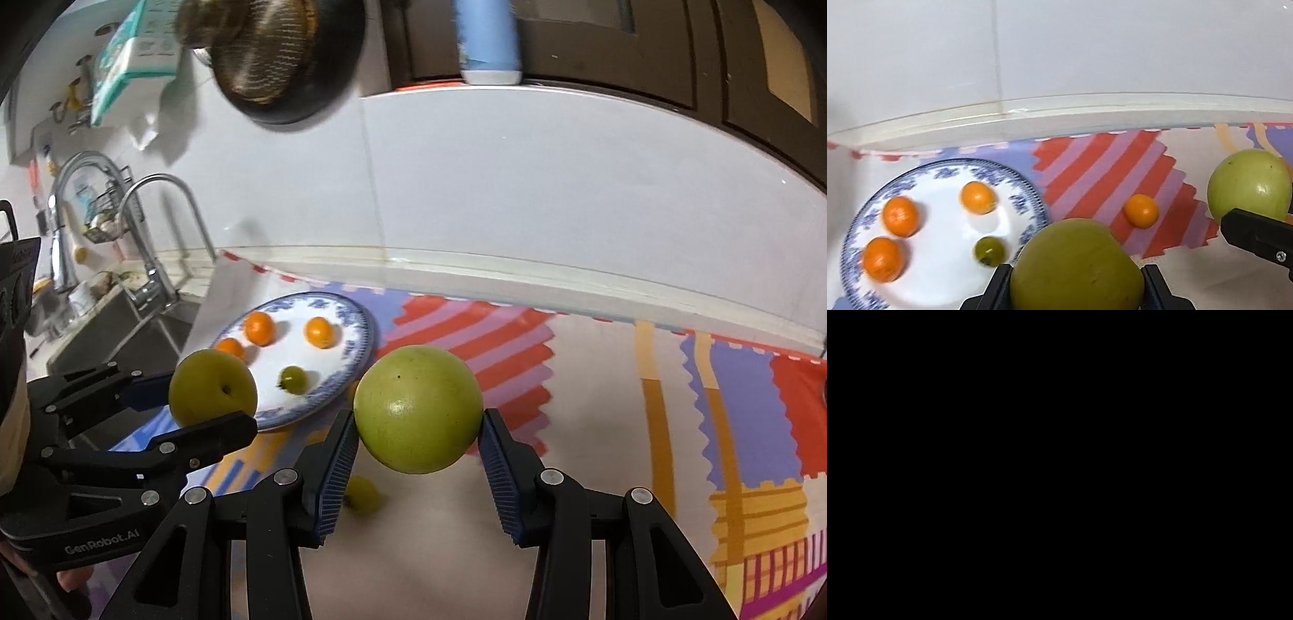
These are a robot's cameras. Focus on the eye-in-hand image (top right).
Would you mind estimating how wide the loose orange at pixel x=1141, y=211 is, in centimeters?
3.4
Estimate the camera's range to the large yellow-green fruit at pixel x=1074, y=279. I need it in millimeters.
91
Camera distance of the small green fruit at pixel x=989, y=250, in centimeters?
23.8
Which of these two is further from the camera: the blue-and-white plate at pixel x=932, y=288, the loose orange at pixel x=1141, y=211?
loose orange
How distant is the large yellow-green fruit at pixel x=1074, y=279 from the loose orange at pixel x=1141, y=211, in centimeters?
20.0
